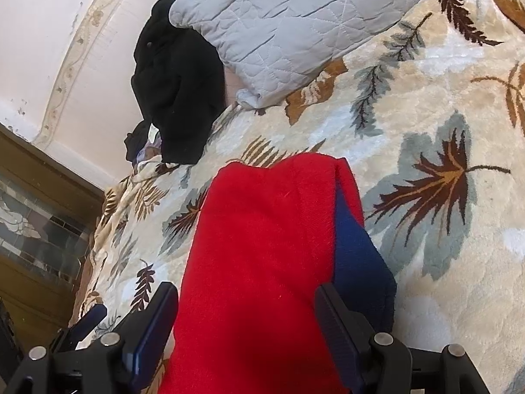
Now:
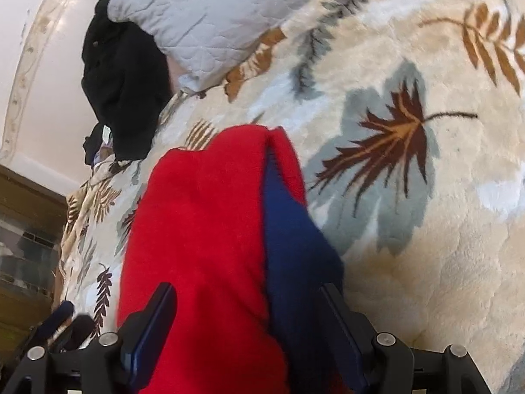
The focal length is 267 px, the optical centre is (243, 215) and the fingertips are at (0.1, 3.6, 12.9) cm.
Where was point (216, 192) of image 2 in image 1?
[285, 210]
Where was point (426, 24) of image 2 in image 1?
[477, 80]
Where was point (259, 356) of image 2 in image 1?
[320, 356]
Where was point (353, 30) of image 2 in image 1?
[412, 74]
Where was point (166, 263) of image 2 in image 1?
[231, 270]
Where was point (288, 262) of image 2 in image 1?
[350, 279]
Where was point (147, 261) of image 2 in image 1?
[211, 266]
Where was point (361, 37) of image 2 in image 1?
[419, 83]
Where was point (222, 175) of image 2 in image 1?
[291, 196]
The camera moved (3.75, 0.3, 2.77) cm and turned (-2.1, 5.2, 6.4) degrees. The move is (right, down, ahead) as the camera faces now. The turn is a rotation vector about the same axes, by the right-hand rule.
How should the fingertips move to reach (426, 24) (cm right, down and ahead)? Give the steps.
Match in image 1: (477, 80)
Lens distortion: too large to triangulate
Depth ≈ 14.3 cm
Right of the camera ≈ 15.9 cm
Down from the camera ≈ -16.6 cm
From the fingertips = (right, down, depth) − fingertips = (15.9, -16.6, 14.3) − (0.1, 3.6, 12.9) = (15.8, -20.2, 1.4) cm
Between the fingers? no
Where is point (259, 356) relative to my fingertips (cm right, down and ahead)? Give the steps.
Match in image 1: (320, 356)
Lens distortion: too large to triangulate
Depth ≈ 11.7 cm
Right of the camera ≈ 0.8 cm
Down from the camera ≈ 6.9 cm
From the fingertips = (right, down, depth) − fingertips = (0.8, 6.9, 11.7) − (0.1, 3.6, 12.9) = (0.7, 3.3, -1.2) cm
Between the fingers? no
